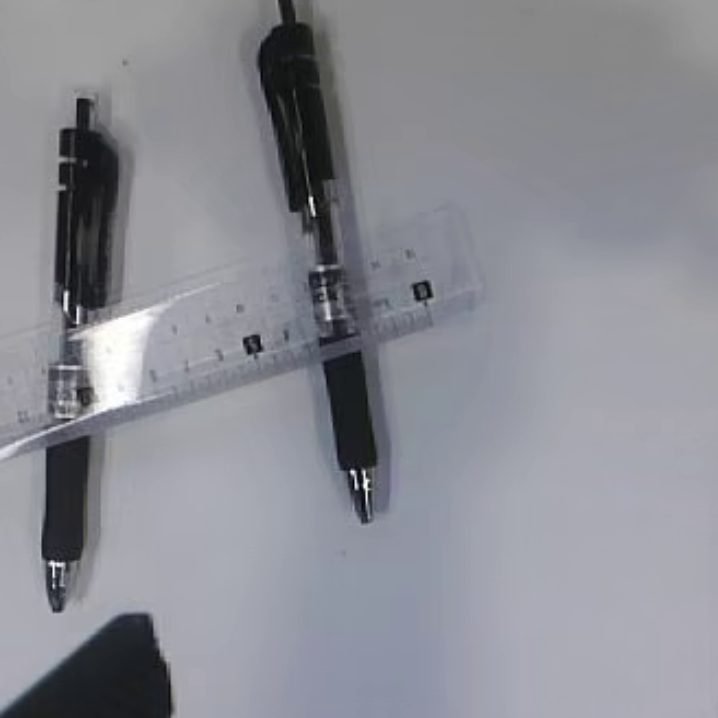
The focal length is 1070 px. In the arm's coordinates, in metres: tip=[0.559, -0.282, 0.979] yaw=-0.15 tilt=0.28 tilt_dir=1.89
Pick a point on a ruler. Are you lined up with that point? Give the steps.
Ruler: pixel (189, 338)
Going straight down, the gripper lands at: (515, 390)
Error right in the picture ≈ -0.092 m
Error up in the picture ≈ 0.014 m
Picture right, in the arm's axes = (cos(yaw), sin(yaw)) = (cos(-0.15), sin(-0.15)) = (0.989, -0.149)
Picture up, in the arm's axes = (-sin(yaw), cos(yaw)) = (0.149, 0.989)
Move = error right · picture right + error up · picture up = -0.092 · (0.989, -0.149) + 0.014 · (0.149, 0.989) = (-0.089, 0.028) m
Target = tip + move = (0.559, -0.282) + (-0.089, 0.028) = (0.470, -0.254) m
Length of the move = √((-0.089)² + 0.028²) = 0.093 m
Lined up (within 0.02 m)? 0.093 ≥ 0.02, so no
